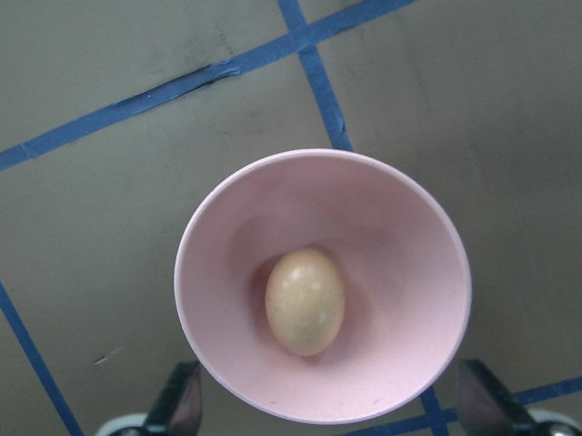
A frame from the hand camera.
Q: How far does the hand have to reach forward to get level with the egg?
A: 0.055 meters along the approach axis.
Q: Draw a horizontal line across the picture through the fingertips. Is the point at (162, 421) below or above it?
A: In the picture, the point at (162, 421) is below the fingertips.
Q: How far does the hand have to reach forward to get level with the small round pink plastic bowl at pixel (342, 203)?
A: 0.073 meters along the approach axis.
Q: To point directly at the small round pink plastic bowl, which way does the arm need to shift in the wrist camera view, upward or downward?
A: In the picture, up.
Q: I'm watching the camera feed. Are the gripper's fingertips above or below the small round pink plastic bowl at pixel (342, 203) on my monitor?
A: The gripper's fingertips appear below the small round pink plastic bowl at pixel (342, 203) in the picture.
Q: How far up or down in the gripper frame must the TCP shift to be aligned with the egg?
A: Approximately 0.014 meters up.
